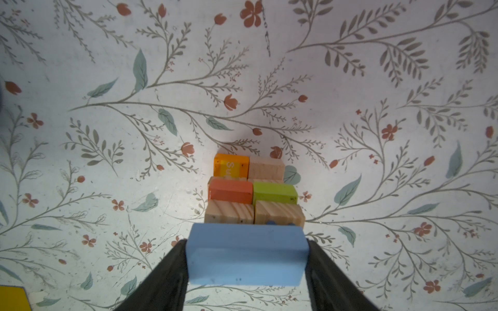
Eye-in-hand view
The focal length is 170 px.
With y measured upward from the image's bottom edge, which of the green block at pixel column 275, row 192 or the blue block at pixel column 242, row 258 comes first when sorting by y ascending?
The blue block.
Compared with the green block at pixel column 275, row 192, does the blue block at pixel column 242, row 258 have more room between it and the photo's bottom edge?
No.
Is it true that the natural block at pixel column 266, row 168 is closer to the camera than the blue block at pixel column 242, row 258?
No.
